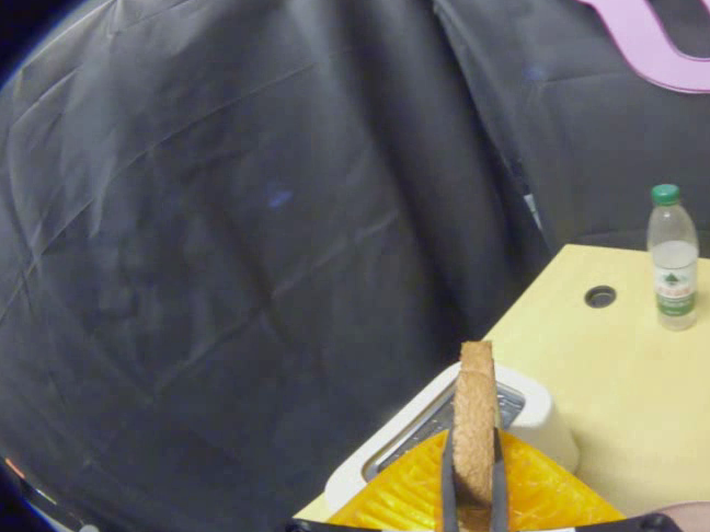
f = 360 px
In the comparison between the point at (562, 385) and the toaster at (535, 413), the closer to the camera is the toaster at (535, 413).
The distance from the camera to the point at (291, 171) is 61.5 cm.
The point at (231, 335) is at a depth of 61.7 cm.
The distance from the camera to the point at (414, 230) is 69.0 cm.
